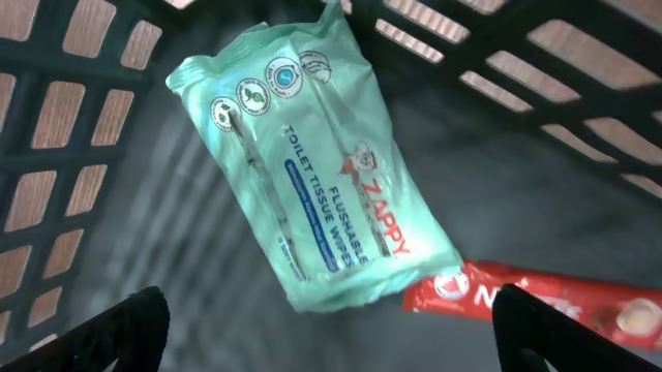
Input: If someone wants to set a spoon beside the red-and-white packet at (617, 309) on the same side as the gripper, which side, left or right, in the camera's view should they use?
Output: Left.
Input: If the gripper needs to retreat from the red-and-white packet at (617, 309), does it go right or left from the camera's viewpoint?
Output: Left.
